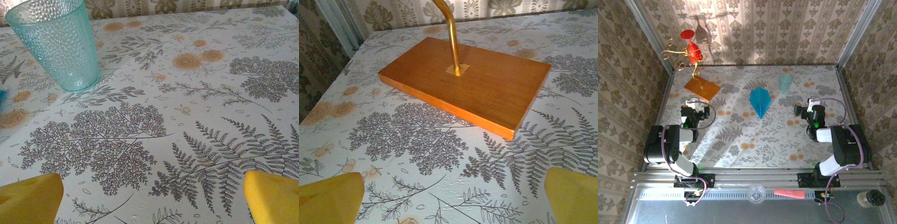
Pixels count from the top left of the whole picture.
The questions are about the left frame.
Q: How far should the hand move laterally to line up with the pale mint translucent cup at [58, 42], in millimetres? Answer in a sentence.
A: To be in line with the pale mint translucent cup at [58, 42], the fingertips should slide 92 mm to the left.
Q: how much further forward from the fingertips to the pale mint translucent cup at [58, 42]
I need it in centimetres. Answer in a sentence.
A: Projected onto the approach axis, the distance from the fingertips to the pale mint translucent cup at [58, 42] comes to 12.3 cm.
